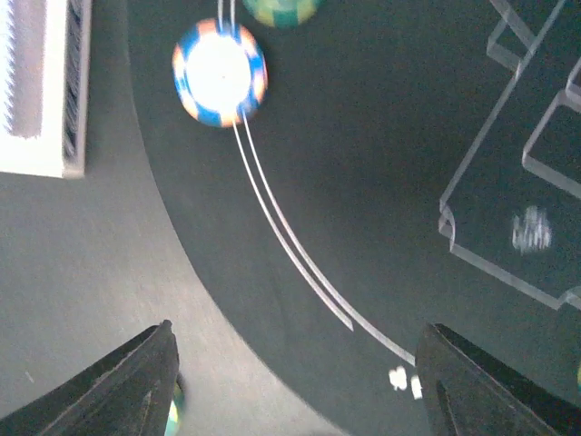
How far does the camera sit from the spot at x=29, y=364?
0.189 m or so.
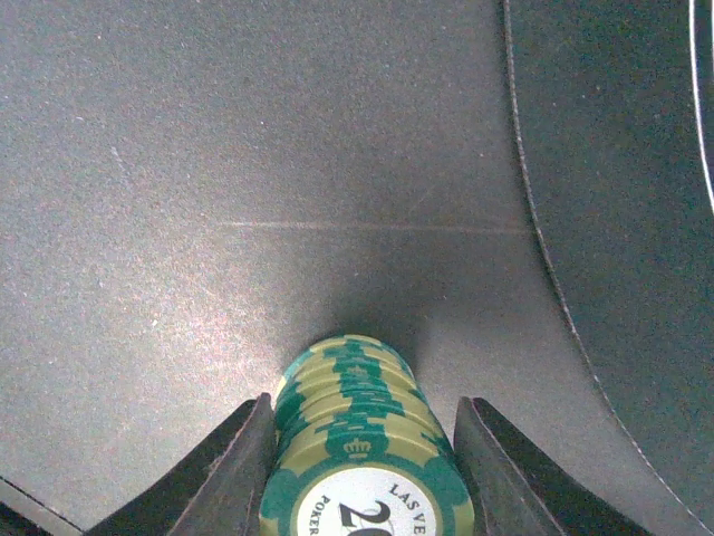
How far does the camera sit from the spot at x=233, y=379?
0.132 m or so.
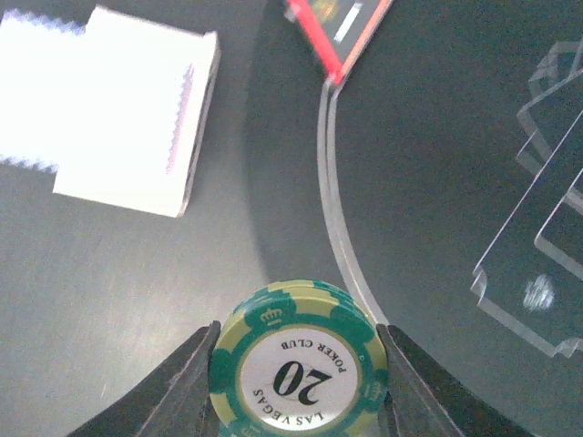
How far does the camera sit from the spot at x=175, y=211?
0.187 m or so.
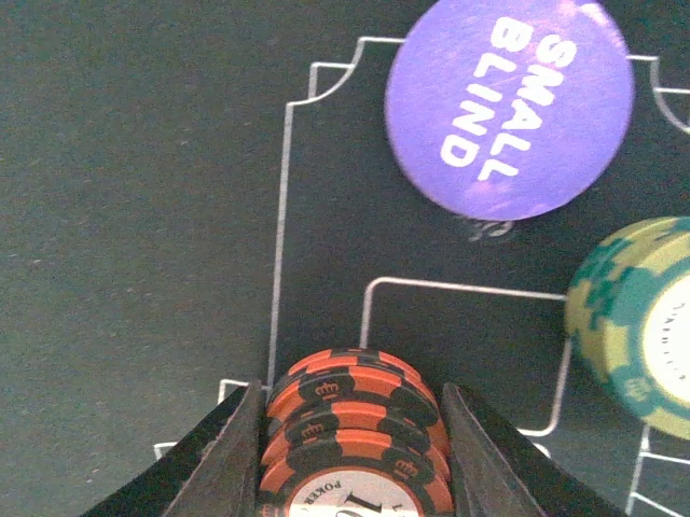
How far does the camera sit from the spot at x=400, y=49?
0.087 m or so.
